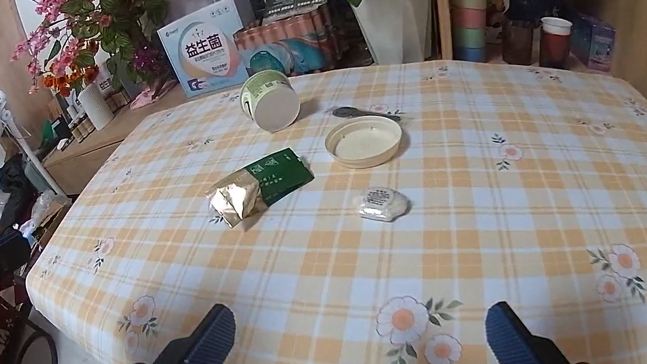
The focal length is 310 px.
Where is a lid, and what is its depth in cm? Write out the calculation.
Location: (364, 142)
Edge pixels: (327, 149), (402, 134)
Span in the image = sqrt((402 - 327)^2 + (149 - 134)^2) = 76 px
Real span ≈ 9.3 cm
Distance from the camera = focal length * real span / span in the image = 310 * 9.3 / 76 = 37.9 cm
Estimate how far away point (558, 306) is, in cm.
20.2
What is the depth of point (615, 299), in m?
0.19
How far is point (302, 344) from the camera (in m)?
0.22
